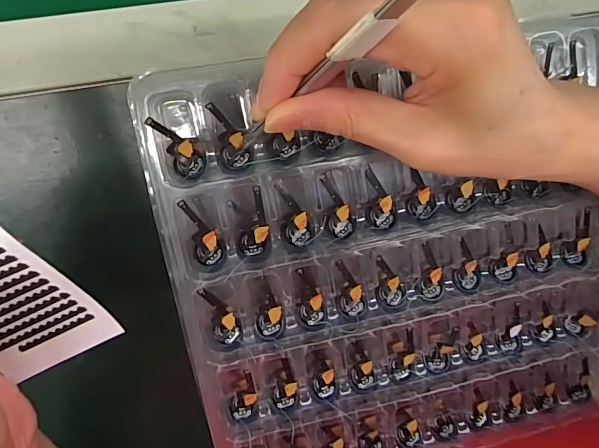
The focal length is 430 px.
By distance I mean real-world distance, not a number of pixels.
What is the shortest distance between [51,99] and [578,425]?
38.5cm

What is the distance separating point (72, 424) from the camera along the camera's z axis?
0.339m

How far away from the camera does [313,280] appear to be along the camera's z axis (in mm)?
242

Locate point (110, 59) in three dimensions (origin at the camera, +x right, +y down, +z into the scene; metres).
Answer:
(-0.116, -0.102, 0.263)

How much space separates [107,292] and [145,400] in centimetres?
8.9

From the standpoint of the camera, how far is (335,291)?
0.808ft

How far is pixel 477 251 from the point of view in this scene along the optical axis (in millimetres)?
254

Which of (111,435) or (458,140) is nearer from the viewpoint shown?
(458,140)

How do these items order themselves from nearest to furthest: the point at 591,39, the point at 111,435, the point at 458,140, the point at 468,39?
the point at 468,39 < the point at 458,140 < the point at 591,39 < the point at 111,435

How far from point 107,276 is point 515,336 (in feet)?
0.967

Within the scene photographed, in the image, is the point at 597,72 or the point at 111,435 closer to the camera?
the point at 597,72

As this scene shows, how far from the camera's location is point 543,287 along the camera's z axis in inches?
10.35

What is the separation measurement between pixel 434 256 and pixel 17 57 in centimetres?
27.4

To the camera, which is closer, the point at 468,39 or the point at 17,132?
the point at 468,39

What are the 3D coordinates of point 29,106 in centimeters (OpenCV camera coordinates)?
(-16.2, -7.2, 26.1)

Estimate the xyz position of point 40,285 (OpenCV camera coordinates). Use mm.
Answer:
(-117, 27, 201)

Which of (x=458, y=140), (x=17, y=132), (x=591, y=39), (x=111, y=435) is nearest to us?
(x=458, y=140)

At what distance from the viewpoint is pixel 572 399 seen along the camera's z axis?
29.7 centimetres

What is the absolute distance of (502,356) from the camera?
0.275 metres

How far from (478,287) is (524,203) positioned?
0.058 meters

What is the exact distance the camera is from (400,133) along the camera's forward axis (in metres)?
0.153

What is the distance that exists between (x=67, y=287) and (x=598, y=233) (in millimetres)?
302

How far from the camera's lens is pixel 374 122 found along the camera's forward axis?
0.153m
